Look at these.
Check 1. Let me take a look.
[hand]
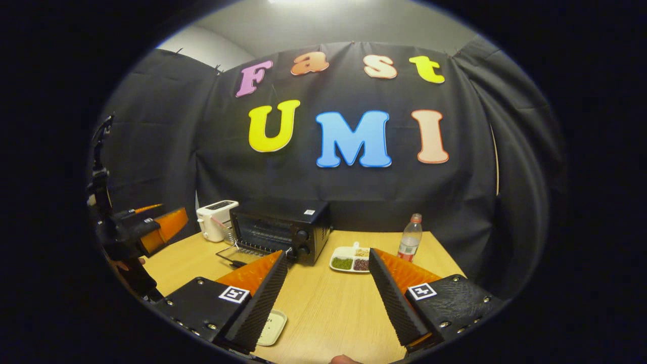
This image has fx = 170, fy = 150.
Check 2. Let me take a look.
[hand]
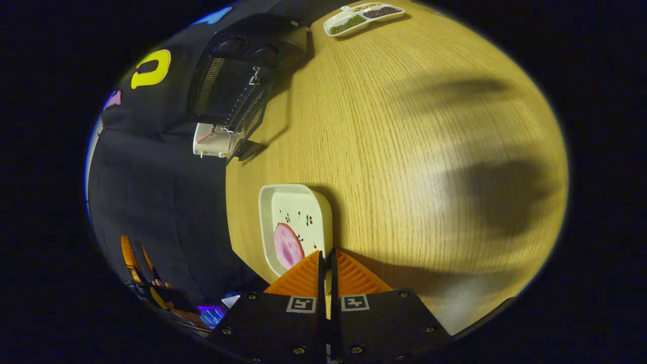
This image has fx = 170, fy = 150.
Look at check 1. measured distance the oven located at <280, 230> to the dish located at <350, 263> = 12.2 inches
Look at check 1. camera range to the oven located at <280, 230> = 24.4 inches
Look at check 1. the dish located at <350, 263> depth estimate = 18.7 inches
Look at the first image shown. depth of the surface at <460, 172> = 22.6 inches
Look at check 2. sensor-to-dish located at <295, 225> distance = 7.4 inches
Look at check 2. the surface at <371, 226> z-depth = 5.0 inches
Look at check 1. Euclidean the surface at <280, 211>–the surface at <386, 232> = 19.1 inches
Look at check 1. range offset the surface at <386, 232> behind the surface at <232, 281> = 24.2 inches
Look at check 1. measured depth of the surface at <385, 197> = 26.4 inches
